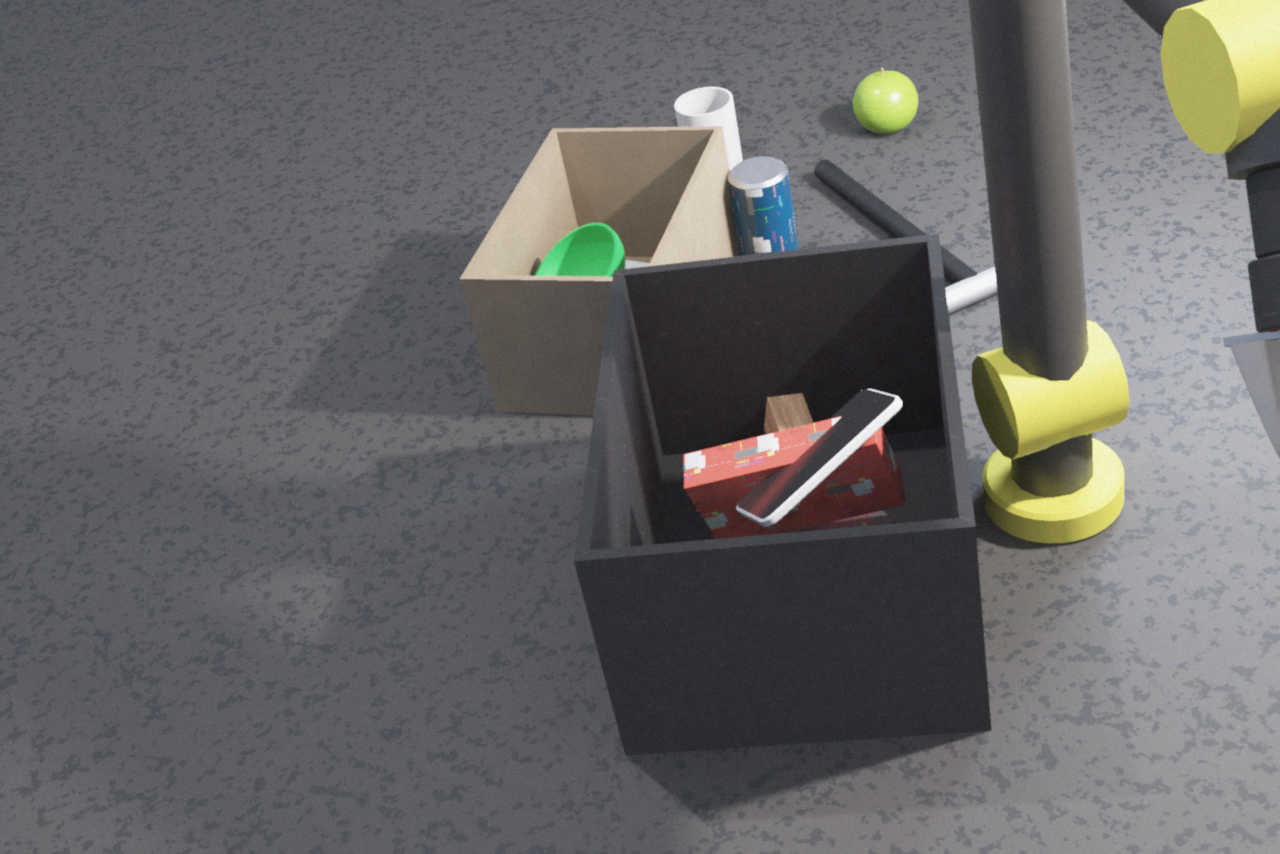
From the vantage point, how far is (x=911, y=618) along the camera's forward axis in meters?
1.36

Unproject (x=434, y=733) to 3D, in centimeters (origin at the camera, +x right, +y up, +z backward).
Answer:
(-17.7, -26.4, -153.9)

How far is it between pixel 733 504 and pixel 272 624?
0.47m

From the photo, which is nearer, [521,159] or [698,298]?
[698,298]

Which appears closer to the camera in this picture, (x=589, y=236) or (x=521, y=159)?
(x=589, y=236)

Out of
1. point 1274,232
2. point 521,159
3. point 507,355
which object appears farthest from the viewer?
point 521,159

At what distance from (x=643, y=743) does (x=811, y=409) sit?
41.7 centimetres

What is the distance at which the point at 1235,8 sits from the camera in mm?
1095

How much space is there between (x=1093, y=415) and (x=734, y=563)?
384 millimetres

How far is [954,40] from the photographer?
2.38 meters

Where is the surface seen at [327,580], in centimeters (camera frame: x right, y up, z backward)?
(-30.2, -14.8, -172.5)

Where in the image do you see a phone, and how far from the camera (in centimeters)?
[819,457], 145.1 centimeters

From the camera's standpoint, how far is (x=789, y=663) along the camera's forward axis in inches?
55.16

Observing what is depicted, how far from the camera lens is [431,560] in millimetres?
1721

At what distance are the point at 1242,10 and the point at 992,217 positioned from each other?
0.38 metres

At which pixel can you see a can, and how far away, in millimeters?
[762,206], 1946 millimeters

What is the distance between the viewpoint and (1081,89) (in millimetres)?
2216

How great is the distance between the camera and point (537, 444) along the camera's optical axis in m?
1.84

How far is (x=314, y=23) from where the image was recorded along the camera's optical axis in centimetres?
279.4
